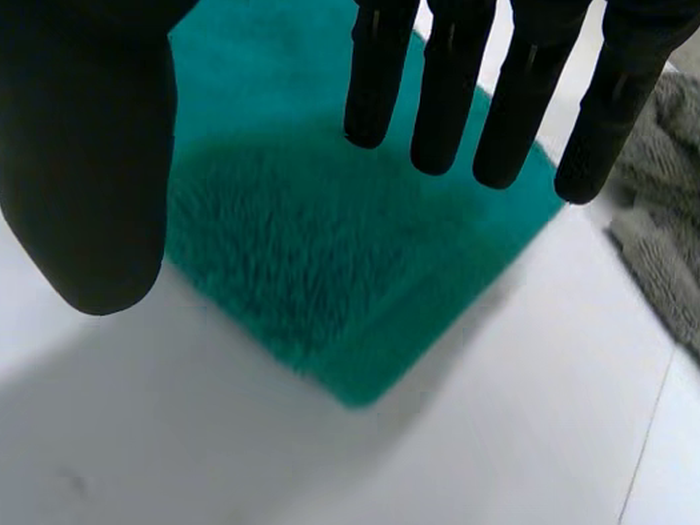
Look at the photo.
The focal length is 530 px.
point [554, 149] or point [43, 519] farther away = point [554, 149]
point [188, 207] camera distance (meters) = 0.155
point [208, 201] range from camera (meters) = 0.158
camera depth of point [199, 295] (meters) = 0.141
